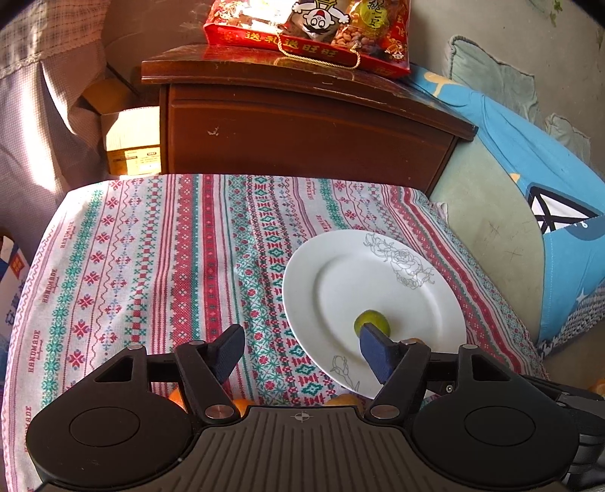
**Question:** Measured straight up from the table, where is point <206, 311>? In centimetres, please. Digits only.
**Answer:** 0.0

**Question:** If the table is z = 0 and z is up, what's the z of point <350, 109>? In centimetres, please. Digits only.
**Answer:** 12.2

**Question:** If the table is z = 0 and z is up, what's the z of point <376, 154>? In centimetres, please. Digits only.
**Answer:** 6.0

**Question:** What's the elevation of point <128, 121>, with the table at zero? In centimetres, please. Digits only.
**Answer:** 3.8

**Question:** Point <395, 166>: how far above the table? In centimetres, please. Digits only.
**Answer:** 4.6

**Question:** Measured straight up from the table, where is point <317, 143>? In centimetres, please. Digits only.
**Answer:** 6.3

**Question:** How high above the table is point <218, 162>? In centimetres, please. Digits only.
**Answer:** 2.3

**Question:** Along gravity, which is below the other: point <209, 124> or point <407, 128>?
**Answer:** point <209, 124>

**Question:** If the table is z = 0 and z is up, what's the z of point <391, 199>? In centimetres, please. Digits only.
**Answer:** 0.0

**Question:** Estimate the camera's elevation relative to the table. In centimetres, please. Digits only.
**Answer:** 21.6

